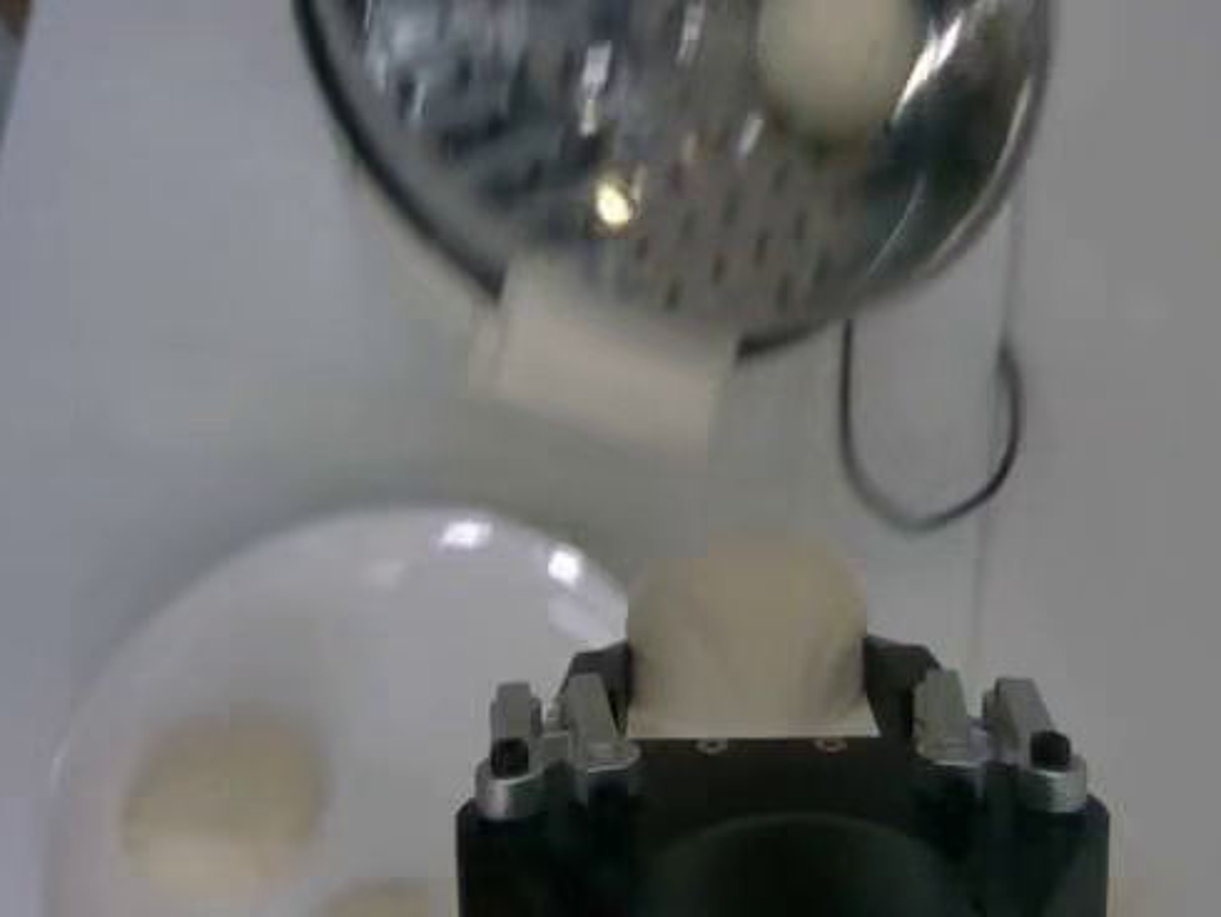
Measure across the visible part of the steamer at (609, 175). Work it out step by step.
Actual size ≈ 25.1 cm
Edges: (370, 175), (1015, 175)
Size in the image = 1015 − 370 = 645 px
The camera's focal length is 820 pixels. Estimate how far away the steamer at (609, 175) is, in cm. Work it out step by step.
Distance from the camera = focal length × actual size / size in the image = 820 × 25.1 / 645 = 31.9 cm
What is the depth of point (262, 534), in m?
0.417
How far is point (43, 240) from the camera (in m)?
0.390
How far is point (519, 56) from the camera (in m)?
0.329
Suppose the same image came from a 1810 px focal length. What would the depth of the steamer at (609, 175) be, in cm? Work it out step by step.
Distance from the camera = focal length × actual size / size in the image = 1810 × 25.1 / 645 = 70.4 cm
